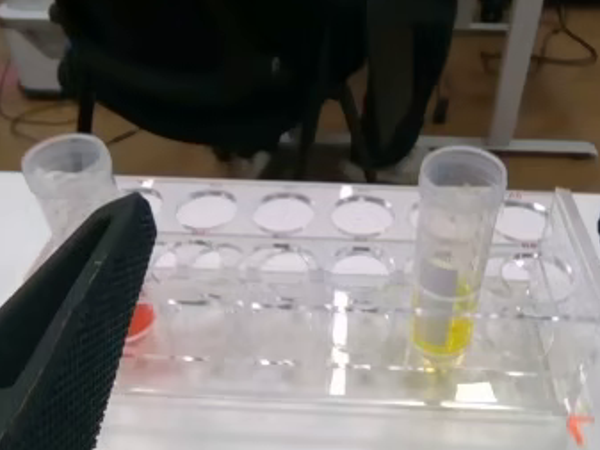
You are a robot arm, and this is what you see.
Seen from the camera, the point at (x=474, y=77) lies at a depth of 2.1 metres.
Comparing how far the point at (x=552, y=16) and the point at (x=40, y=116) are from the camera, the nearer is the point at (x=40, y=116).
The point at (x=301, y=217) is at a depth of 0.3 metres.
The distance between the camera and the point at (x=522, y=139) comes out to 1.8 metres.
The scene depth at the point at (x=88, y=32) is 1.1 metres.
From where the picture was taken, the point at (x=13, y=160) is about 1.8 metres away.
